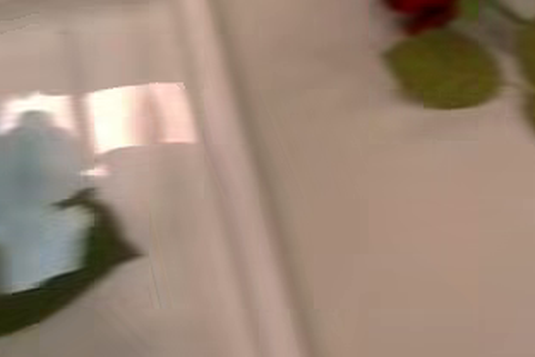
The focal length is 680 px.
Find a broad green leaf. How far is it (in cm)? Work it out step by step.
Location: (436, 67)
Opposite edges: (426, 31), (464, 107)
Span in pixels = sqrt((464 - 426)^2 + (107 - 31)^2) = 85 px
Actual span: about 4.8 cm
Depth = focal length * actual span / span in pixels = 680 * 4.8 / 85 = 38.4 cm
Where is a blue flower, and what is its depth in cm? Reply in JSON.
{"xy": [14, 194], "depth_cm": 30.6}
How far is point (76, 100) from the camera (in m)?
0.333
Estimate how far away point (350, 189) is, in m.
0.347
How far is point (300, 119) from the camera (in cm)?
35.7
